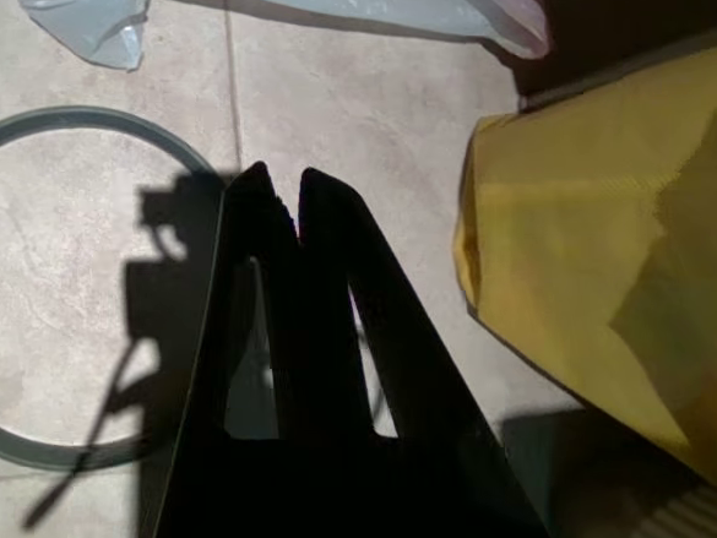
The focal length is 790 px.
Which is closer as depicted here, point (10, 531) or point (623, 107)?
point (623, 107)

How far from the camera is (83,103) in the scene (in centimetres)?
54.2

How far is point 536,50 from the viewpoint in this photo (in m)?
0.56

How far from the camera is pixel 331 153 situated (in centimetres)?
59.1

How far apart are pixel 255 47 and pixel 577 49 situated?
251 mm

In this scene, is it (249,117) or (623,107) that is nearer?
(623,107)

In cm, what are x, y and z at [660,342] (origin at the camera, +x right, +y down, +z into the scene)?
(17.1, 4.1, 49.1)

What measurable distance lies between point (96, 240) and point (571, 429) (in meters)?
0.39

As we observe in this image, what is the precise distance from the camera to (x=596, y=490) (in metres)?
0.62

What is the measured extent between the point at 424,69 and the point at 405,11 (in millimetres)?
56

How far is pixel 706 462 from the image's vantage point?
0.52 metres

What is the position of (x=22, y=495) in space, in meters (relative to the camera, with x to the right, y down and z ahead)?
(-0.240, 0.163, 0.544)

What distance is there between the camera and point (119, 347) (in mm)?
557

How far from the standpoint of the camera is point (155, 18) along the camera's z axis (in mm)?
552

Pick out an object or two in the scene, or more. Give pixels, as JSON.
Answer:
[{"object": "smooth thin grey hoop", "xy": [34, 283]}]

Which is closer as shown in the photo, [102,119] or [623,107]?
[623,107]

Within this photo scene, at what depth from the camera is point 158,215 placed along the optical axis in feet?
1.84

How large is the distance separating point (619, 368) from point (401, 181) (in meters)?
0.20
